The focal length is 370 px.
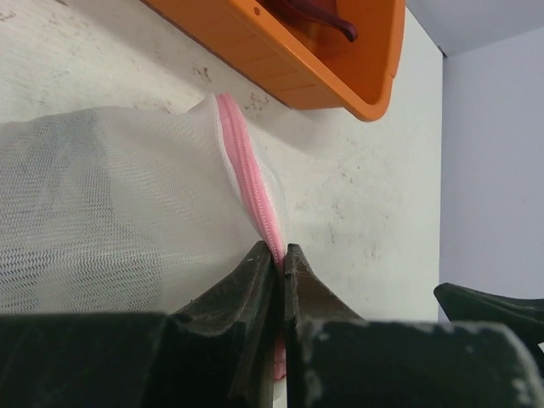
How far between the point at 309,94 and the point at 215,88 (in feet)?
0.306

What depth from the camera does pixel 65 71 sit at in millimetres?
271

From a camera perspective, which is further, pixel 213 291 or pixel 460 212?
pixel 460 212

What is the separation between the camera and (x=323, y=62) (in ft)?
1.477

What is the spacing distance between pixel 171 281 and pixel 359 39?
1.218 ft

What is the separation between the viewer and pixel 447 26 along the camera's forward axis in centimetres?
77.0

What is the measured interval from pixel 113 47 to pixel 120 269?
0.203 m

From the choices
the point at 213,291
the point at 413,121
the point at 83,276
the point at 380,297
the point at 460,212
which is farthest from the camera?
the point at 460,212

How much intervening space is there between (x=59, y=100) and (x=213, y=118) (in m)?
0.169

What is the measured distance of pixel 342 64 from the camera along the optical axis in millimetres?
429

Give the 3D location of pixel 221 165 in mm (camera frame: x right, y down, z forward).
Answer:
(-21, -16, 153)

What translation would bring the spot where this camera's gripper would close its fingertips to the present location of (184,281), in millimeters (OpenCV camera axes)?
(-45, 18, 28)

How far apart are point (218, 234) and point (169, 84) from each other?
0.673 feet

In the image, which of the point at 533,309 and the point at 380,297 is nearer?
the point at 533,309

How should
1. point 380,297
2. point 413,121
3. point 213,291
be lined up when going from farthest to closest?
1. point 413,121
2. point 380,297
3. point 213,291

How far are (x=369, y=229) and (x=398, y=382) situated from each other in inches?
20.93

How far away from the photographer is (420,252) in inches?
25.97

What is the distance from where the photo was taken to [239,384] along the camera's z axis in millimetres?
62

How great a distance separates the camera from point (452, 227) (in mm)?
767

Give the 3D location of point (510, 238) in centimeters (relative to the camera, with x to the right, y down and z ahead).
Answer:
(46.4, 6.7, 68.4)

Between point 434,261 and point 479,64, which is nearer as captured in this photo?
point 434,261

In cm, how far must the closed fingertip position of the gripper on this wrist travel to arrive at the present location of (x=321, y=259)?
31.8

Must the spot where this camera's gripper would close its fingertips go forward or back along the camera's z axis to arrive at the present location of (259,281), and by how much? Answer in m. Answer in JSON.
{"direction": "back", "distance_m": 0.049}

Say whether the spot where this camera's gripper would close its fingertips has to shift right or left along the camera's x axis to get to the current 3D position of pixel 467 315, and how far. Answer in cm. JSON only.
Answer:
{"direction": "right", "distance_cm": 14.6}

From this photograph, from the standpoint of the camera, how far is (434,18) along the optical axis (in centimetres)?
75.4

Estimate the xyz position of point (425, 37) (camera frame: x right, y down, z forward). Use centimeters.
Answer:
(32.0, -34.7, 75.0)

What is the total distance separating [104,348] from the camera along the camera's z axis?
0.033m
